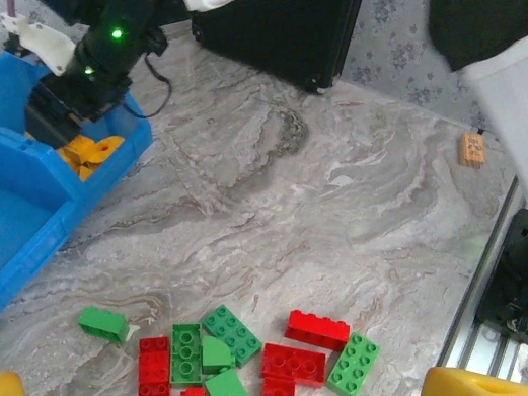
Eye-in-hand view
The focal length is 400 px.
[request] Tap the green lego located at x=228, y=395 on its side farthest from the green brick located at x=348, y=375. Does it scoot left or right as the camera sees it?
Options: left | right
[reply] right
[request] If you subtract the horizontal image position of the green brick located at x=348, y=375 from that of the green lego located at x=228, y=395, measured from the left edge, is the result positive?
Options: no | yes
[reply] no
